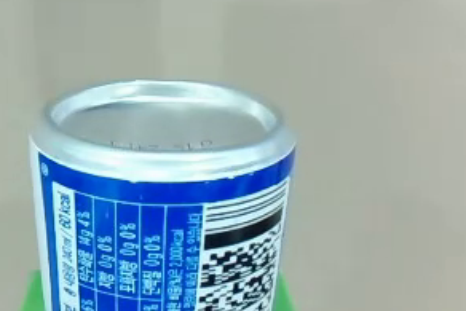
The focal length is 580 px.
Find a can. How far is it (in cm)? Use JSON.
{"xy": [163, 174], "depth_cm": 9.1}
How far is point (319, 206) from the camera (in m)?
0.288
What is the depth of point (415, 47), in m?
0.268
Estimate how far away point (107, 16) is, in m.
0.247
